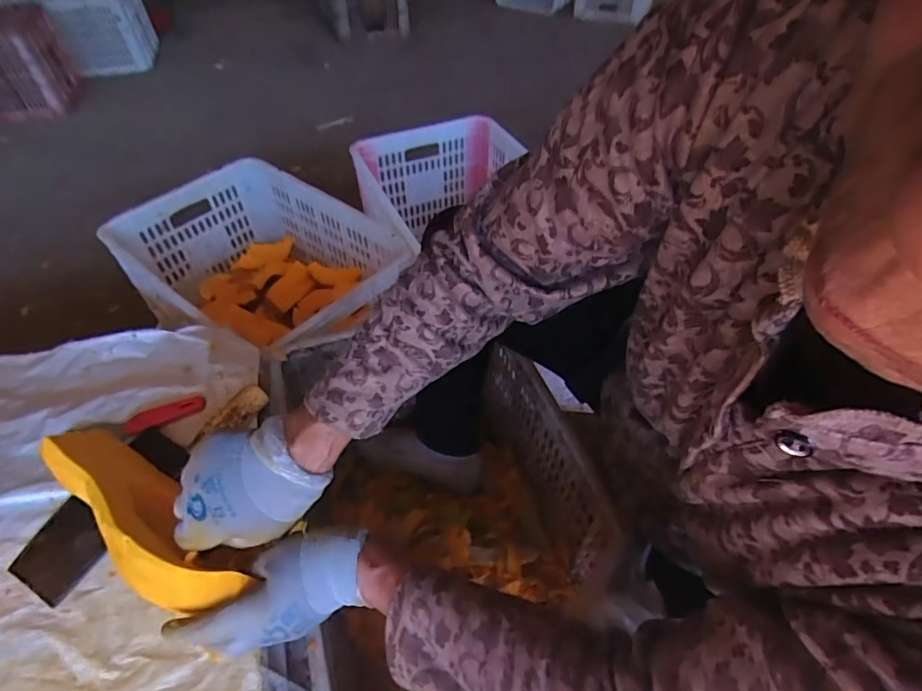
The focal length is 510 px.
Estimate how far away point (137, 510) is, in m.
0.439
